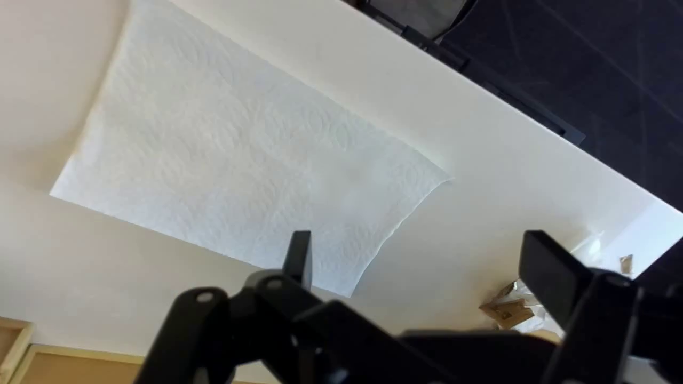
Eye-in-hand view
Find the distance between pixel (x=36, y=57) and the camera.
About 25.9 cm
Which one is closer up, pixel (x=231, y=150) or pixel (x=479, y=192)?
Pixel (x=231, y=150)
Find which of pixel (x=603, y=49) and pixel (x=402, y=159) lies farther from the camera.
Pixel (x=603, y=49)
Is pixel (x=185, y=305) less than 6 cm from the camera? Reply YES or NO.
NO
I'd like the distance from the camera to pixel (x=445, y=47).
About 114.9 cm
